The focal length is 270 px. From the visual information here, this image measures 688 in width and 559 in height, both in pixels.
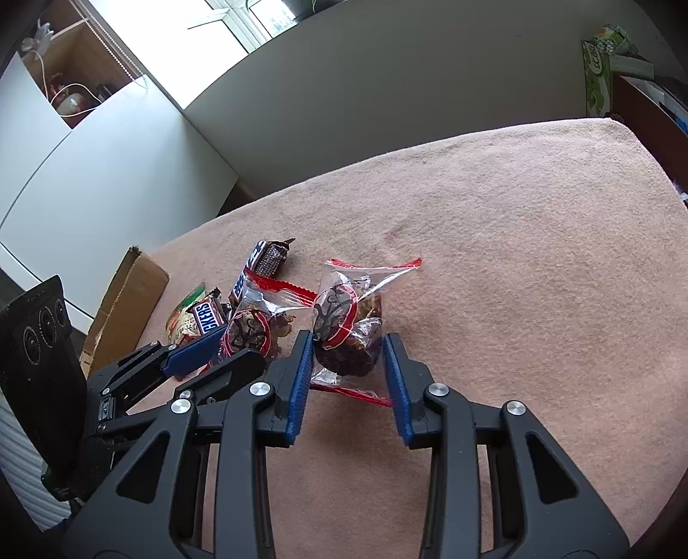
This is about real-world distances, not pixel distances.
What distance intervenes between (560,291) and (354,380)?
0.375 feet

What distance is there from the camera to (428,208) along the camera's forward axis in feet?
0.575

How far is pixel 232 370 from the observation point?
0.400 feet

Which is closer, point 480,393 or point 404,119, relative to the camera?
point 480,393

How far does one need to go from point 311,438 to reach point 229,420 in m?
0.084

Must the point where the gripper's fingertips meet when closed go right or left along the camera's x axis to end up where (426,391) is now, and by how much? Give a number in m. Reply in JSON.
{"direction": "right", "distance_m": 0.025}

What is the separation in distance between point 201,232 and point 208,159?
0.498 meters

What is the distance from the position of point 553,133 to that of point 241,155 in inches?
31.92

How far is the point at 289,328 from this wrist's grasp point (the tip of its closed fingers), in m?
0.042

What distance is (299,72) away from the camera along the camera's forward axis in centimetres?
49.9

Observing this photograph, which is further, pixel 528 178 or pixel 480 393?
pixel 528 178

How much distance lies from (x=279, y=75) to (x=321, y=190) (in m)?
0.499

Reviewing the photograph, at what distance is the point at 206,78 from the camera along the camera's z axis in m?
0.652

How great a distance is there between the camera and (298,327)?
0.157 meters

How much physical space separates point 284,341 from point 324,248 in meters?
0.080

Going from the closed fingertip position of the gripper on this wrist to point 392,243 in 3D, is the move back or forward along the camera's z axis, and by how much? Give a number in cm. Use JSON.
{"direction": "forward", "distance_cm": 4.6}

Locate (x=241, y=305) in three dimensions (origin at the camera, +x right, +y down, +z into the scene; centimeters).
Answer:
(-6.4, 2.1, 15.3)

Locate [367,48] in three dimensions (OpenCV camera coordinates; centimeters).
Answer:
(5.1, -49.6, 43.3)

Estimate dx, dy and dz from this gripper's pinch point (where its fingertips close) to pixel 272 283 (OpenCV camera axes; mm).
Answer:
(-47, -29, 35)

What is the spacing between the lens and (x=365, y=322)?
0.372ft

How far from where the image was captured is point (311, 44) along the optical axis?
437 mm

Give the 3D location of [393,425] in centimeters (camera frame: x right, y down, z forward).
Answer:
(2.3, 7.5, 11.2)

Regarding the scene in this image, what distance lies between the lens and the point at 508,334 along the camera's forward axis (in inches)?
4.29

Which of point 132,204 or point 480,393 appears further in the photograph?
point 132,204

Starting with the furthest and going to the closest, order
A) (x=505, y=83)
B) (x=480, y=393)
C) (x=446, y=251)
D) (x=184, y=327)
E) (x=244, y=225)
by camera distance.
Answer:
(x=505, y=83) > (x=244, y=225) > (x=184, y=327) > (x=446, y=251) > (x=480, y=393)

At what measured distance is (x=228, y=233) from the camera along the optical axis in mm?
306

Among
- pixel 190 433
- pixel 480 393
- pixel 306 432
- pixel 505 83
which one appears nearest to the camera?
pixel 190 433
